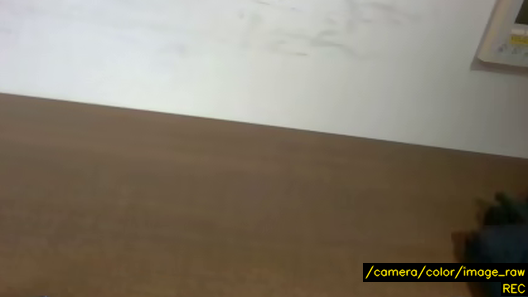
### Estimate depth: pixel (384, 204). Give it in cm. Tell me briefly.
Close to 47.9cm.

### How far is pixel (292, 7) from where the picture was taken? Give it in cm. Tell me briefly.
Estimated at 55.6cm.

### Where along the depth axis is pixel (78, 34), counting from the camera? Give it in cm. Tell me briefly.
Looks like 56.5cm.

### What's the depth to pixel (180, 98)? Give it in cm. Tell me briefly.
61.2cm or so.

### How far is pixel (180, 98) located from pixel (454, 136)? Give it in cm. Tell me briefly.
The distance is about 42.7cm.

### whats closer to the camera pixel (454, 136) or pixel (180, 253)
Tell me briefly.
Pixel (180, 253) is closer to the camera.

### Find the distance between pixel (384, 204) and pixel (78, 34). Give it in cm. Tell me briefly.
The distance is about 46.5cm.

